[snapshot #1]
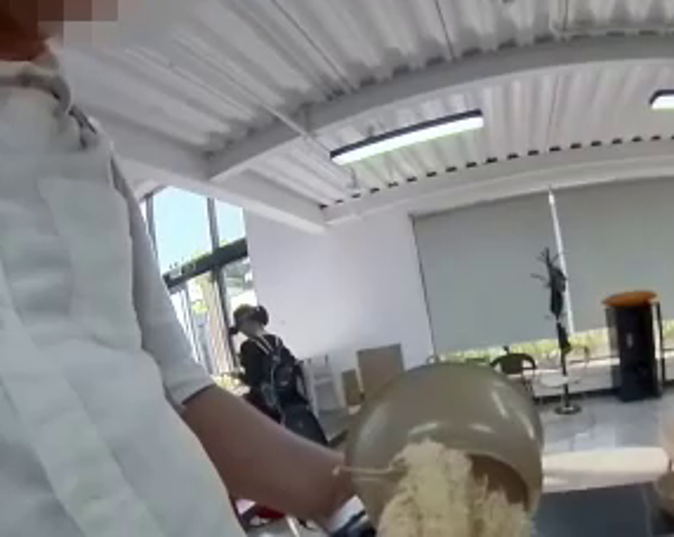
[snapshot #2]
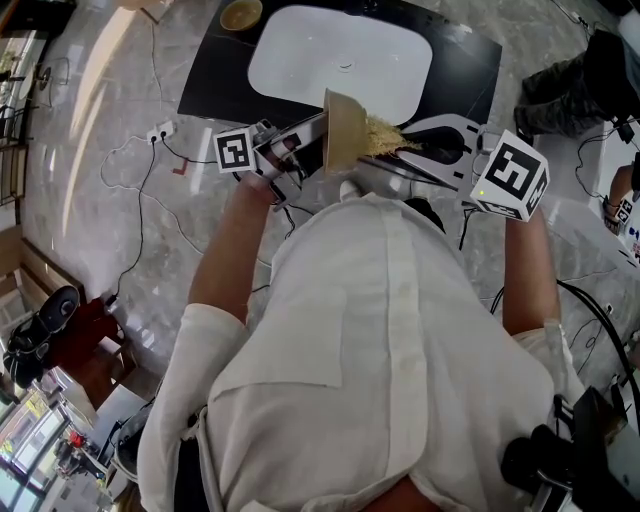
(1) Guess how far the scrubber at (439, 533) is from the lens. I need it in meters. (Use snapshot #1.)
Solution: 0.08 m
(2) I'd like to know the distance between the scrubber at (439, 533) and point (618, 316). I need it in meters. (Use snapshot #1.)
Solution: 3.99 m
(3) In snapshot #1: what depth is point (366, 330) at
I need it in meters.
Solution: 4.46 m
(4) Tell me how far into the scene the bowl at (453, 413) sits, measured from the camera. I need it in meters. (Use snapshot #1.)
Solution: 0.13 m
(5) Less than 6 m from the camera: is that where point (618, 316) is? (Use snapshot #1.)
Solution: yep
